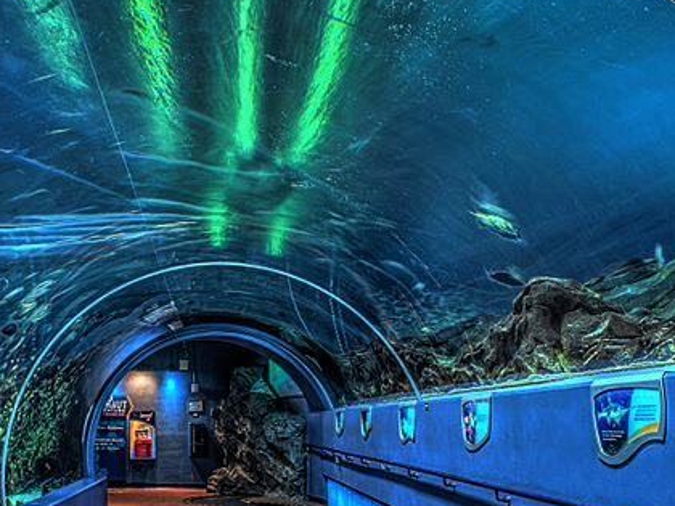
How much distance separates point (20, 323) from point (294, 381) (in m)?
13.5

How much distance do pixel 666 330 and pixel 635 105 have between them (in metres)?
1.64

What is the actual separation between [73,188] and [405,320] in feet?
19.1

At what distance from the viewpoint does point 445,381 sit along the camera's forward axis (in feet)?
41.9

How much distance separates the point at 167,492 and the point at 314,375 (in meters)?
7.33

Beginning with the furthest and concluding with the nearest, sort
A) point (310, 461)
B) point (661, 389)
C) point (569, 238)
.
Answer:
point (310, 461) > point (569, 238) > point (661, 389)

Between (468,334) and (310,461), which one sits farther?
(310,461)

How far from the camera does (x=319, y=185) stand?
9664 mm

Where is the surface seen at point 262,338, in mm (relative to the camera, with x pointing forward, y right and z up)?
(23592, -1918, -2171)

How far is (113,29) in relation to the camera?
6187 mm

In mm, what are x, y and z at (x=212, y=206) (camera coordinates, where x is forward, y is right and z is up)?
(10973, -1489, 556)

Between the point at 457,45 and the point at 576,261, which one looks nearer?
the point at 457,45

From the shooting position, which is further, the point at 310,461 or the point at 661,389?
the point at 310,461

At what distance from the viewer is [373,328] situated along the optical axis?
15110 millimetres

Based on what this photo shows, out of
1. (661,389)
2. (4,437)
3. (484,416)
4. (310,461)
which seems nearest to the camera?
(661,389)

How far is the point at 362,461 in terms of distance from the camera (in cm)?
1734

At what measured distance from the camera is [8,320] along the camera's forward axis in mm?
11693

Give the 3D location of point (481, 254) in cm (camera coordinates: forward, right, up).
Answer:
(920, 137, -1)

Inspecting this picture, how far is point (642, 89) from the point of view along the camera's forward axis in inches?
231

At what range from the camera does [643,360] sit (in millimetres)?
7060

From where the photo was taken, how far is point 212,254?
1441cm

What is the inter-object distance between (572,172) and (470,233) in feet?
6.85

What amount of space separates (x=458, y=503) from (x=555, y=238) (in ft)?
13.3
